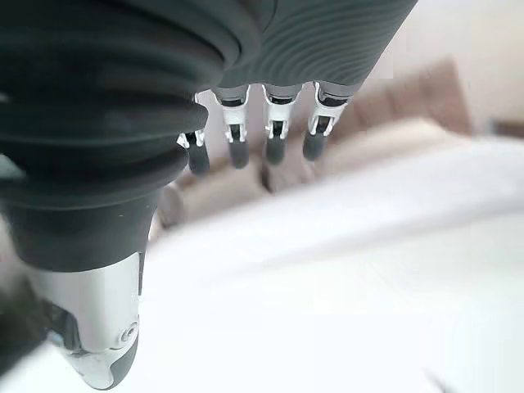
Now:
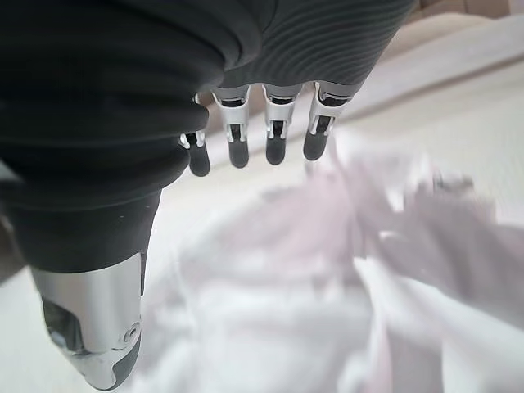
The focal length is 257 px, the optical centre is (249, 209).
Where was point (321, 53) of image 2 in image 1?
on the gripper
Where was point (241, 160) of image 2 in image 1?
on the gripper
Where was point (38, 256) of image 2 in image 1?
on the gripper
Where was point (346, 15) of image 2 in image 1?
on the gripper
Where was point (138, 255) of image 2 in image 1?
on the gripper
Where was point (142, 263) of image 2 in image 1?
on the gripper
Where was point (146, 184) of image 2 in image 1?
on the gripper
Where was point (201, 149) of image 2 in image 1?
on the gripper
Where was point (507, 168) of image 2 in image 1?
out of view
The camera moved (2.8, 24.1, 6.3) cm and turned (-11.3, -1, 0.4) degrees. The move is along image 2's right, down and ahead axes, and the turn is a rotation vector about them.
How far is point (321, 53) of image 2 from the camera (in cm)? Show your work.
Match in image 1: it moves with the camera, so can't triangulate
Estimated depth ≈ 7.9 cm
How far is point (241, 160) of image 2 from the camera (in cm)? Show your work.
Match in image 1: it moves with the camera, so can't triangulate
Estimated depth ≈ 18.2 cm
